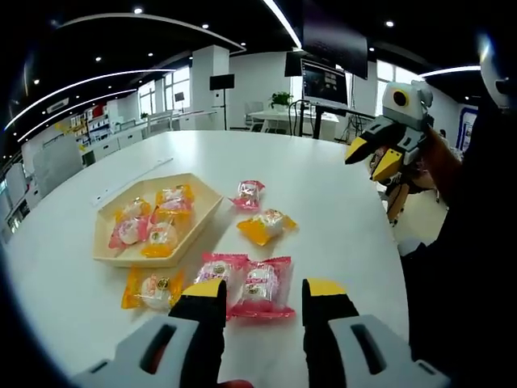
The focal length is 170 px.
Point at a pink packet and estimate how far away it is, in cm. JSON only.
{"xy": [264, 295], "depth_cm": 12.3}
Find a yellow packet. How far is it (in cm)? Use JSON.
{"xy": [268, 224], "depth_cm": 19.8}
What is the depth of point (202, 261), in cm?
16.9
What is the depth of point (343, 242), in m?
0.194
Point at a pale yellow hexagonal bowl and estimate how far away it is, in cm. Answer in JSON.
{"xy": [207, 201], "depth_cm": 24.5}
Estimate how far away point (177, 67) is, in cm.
388.4
